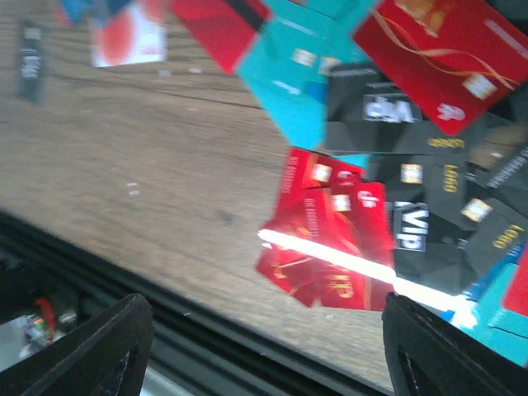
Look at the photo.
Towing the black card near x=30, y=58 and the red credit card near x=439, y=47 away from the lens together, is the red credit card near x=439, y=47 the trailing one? Yes.
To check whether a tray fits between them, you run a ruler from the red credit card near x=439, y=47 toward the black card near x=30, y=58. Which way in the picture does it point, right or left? Left.
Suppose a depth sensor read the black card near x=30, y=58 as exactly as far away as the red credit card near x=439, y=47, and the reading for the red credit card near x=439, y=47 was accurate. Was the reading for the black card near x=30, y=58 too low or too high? Too low.
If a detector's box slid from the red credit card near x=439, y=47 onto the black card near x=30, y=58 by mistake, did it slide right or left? Left.
